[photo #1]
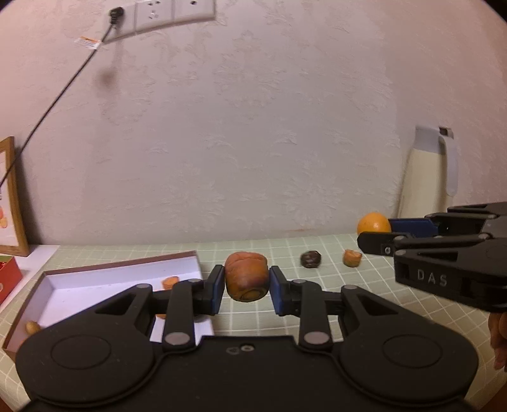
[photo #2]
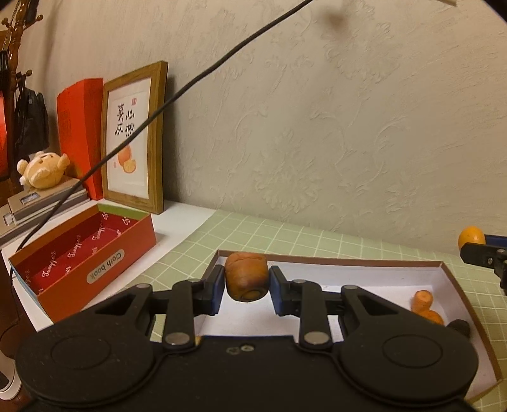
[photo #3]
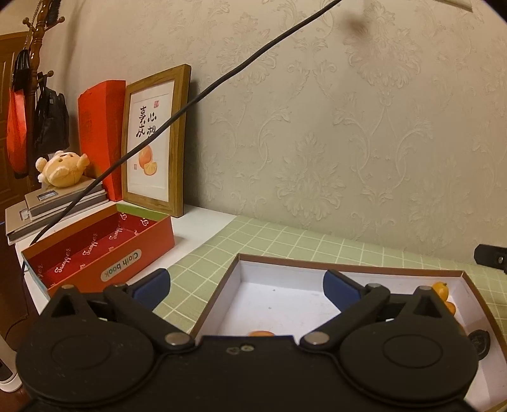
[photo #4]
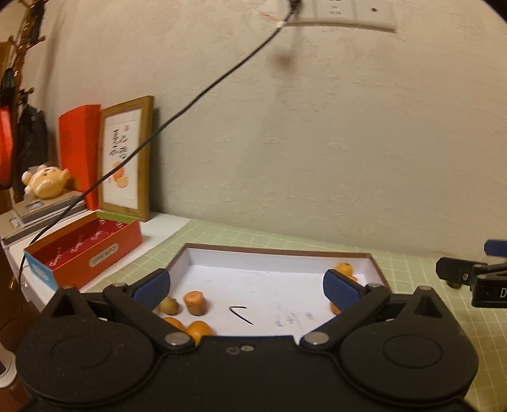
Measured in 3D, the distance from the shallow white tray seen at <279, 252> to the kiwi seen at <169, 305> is 20.2 cm.
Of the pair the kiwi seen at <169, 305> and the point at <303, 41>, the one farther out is the point at <303, 41>.
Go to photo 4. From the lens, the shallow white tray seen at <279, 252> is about 40.0 cm away.
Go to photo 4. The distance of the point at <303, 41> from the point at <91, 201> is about 79.1 cm.
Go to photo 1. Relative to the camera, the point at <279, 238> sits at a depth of 55.1 cm.
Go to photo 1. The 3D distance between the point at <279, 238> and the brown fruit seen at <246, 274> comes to 41.8 cm.
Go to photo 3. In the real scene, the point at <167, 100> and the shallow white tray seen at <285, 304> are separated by 47.9 cm, point to point.
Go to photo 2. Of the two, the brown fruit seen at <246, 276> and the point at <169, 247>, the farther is the point at <169, 247>.
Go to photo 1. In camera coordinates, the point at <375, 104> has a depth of 43.8 cm.
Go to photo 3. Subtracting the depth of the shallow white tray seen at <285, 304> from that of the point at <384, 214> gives 11.2 cm.
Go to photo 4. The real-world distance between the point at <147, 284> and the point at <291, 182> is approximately 45.1 cm.
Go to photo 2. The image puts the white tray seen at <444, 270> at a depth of 24.3 cm.
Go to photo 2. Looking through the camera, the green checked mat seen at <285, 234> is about 41.3 cm away.
